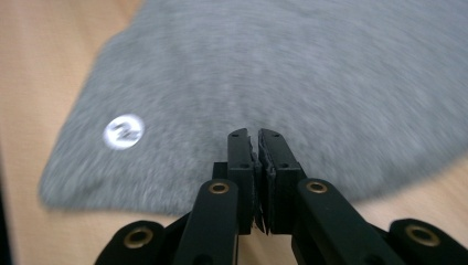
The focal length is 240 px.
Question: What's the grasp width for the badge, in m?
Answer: 0.020 metres

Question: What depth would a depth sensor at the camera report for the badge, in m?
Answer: 0.121 metres

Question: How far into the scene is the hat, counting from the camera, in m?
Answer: 0.131 metres

